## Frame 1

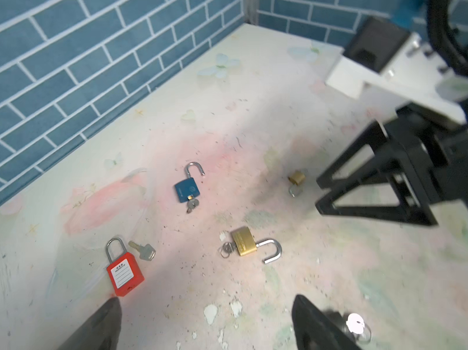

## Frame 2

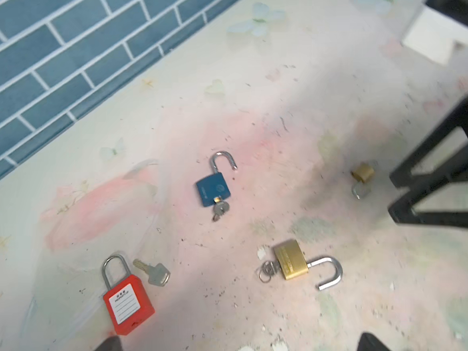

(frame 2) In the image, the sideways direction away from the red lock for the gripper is right.
